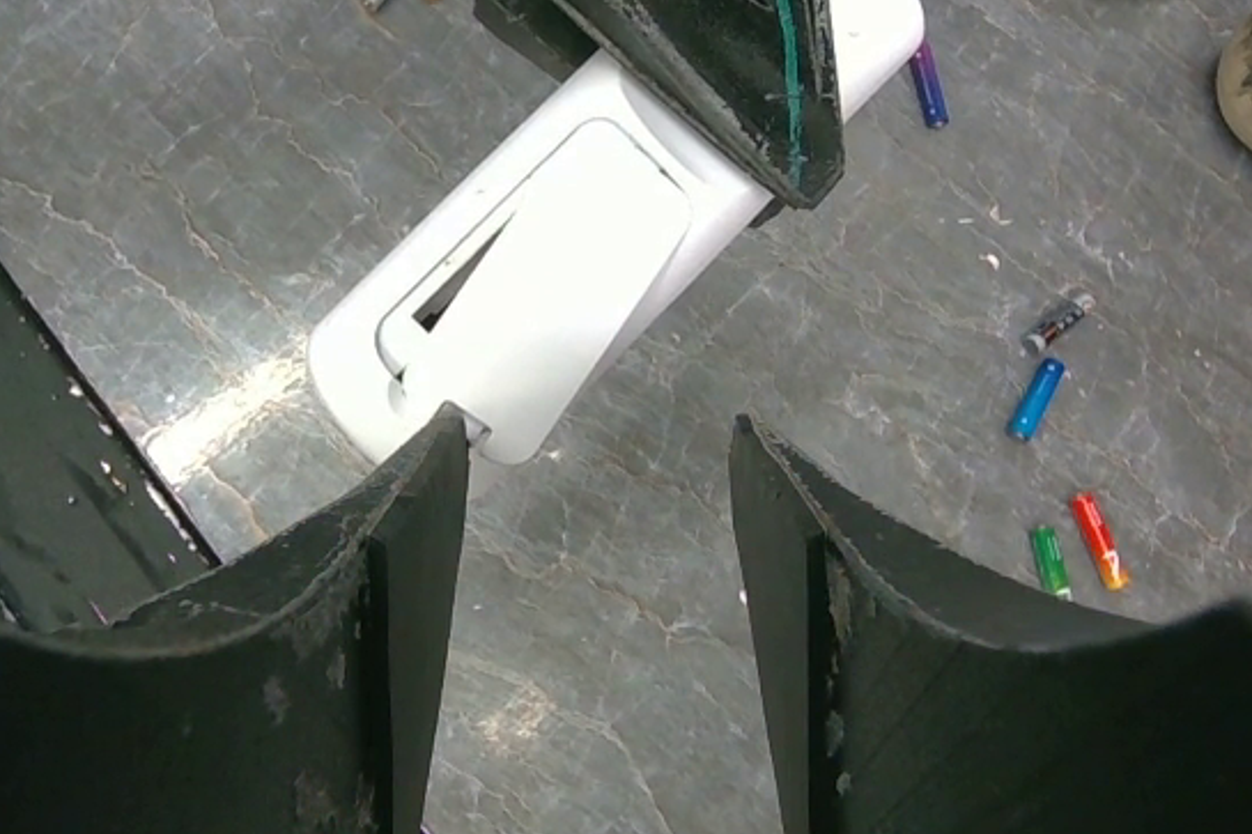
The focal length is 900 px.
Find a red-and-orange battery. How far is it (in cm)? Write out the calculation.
Location: (1085, 508)
Edge pixels: (1079, 495), (1120, 588)
Size in pixels = sqrt((1120 - 1079)^2 + (588 - 495)^2) = 102 px
Physical size ≈ 4.3 cm
Depth = focal length * physical size / size in pixels = 900 * 4.3 / 102 = 37.9 cm
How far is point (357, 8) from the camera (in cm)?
40.1
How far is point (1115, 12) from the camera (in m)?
0.490
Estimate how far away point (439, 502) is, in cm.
12.2
